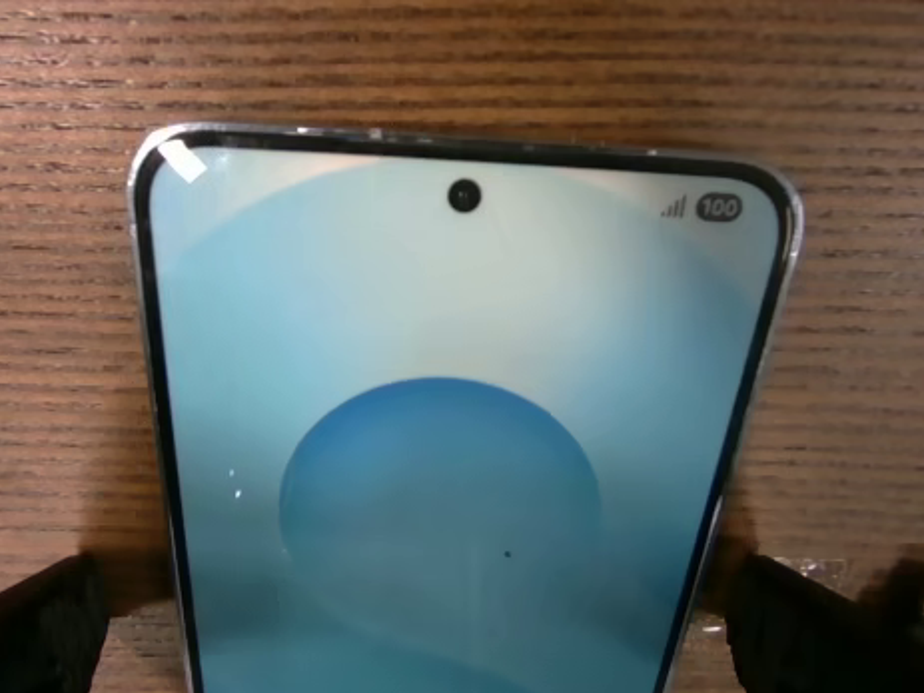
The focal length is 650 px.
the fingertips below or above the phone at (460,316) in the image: Below
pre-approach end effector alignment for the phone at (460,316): Right by 0.5 cm; up by 4.5 cm
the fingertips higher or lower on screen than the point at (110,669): Higher
